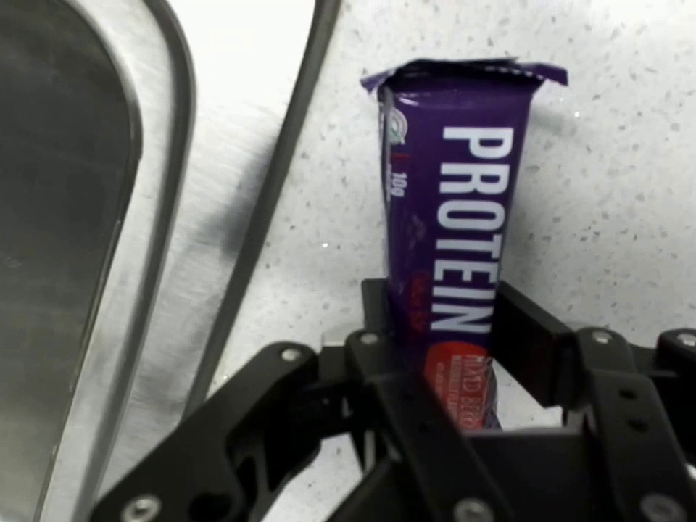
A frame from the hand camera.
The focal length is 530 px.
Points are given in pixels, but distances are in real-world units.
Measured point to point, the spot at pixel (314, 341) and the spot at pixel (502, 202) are 100 mm apart.
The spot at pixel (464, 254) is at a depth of 133 mm.
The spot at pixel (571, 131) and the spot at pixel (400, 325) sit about 84 mm from each other.
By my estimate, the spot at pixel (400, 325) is 148 mm from the camera.
